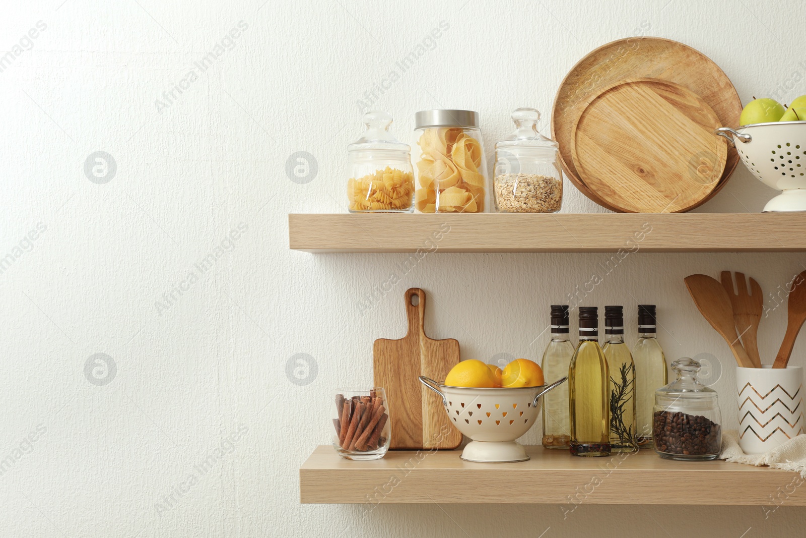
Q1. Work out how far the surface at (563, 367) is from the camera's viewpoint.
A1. That's 2.25 metres.

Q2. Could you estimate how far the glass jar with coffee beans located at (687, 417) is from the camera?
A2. About 2.12 metres from the camera.

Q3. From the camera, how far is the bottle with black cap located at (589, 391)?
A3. Roughly 2.20 metres from the viewpoint.

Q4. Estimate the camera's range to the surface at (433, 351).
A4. Depth: 2.30 metres.

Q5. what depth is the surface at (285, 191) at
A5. Estimated at 2.34 metres.

